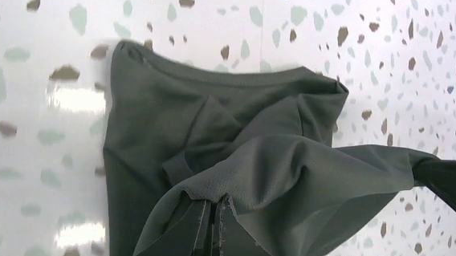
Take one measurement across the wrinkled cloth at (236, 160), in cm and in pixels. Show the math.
Real size ≈ 22.2 cm
Endpoints: (103, 149), (413, 176)
Size in pixels = √((413 − 103)² + (176 − 149)²) = 311 px
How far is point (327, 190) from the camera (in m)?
0.186
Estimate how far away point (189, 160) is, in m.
0.252
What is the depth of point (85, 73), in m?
0.223
